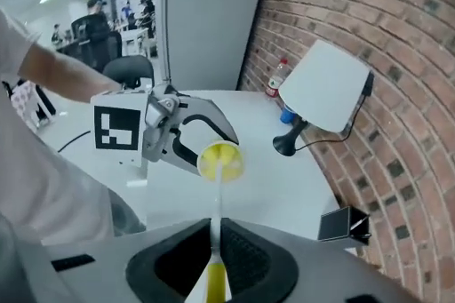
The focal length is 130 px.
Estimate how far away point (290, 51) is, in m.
0.49
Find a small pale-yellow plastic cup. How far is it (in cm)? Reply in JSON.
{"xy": [226, 152], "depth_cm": 20.0}
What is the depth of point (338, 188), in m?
0.38
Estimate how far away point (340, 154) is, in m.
0.36
